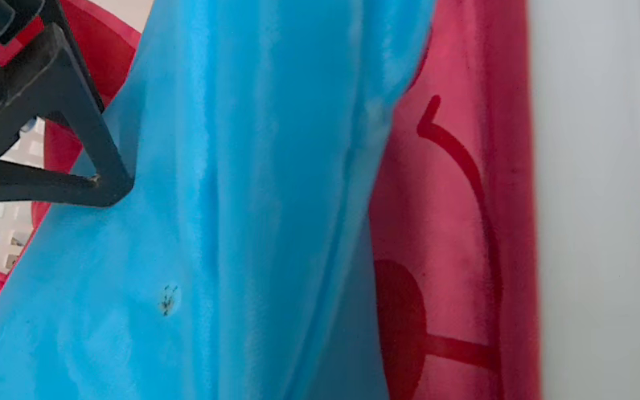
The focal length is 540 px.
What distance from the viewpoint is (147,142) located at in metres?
0.172

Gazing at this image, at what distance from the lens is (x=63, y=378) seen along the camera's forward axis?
0.490 ft

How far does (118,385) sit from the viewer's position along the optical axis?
5.54 inches

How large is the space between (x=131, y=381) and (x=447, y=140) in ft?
0.353

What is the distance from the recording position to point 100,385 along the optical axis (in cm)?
14.3

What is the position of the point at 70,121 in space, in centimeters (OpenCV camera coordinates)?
(-7.1, -2.1, 14.2)

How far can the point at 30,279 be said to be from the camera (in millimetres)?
175

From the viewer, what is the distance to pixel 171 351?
137mm

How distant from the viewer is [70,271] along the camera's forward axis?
6.56 inches

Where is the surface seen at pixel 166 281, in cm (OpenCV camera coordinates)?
(-4.3, 2.1, 14.9)

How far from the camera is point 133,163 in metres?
0.175

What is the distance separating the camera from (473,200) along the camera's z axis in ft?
0.529

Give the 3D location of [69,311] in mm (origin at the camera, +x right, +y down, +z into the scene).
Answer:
(-77, 32, 159)
